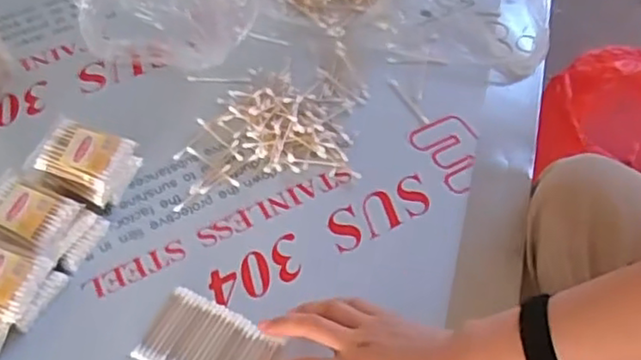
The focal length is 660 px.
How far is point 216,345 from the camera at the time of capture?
22.55 inches

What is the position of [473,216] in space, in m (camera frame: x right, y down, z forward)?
(0.153, 0.036, 0.657)

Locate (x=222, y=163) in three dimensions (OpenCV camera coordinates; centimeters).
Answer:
(-9.9, -1.7, 67.8)

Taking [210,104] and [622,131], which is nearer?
[210,104]

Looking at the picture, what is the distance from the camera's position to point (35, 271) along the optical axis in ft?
1.853

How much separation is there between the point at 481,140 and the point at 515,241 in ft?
0.411

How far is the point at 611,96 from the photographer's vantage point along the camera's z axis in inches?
45.91

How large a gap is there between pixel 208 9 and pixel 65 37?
236 mm

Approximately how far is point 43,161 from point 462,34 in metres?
0.488

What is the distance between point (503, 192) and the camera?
672mm

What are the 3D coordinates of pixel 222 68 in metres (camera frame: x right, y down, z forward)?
(-0.109, -0.125, 0.742)

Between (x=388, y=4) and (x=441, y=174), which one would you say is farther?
(x=388, y=4)

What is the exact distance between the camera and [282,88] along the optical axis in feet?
2.367

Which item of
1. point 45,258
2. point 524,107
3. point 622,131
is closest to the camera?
point 45,258

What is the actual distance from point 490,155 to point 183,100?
341 millimetres

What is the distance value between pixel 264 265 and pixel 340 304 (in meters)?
0.101

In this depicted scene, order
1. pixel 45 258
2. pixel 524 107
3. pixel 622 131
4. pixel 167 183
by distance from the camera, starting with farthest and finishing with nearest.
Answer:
pixel 622 131 > pixel 524 107 > pixel 167 183 > pixel 45 258

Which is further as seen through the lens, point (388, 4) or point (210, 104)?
point (388, 4)

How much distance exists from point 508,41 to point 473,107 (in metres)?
0.122

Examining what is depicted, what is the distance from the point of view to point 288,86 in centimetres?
71.9

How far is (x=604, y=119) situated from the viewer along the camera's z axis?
46.57 inches

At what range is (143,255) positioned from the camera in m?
0.625

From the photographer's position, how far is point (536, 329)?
1.480 feet
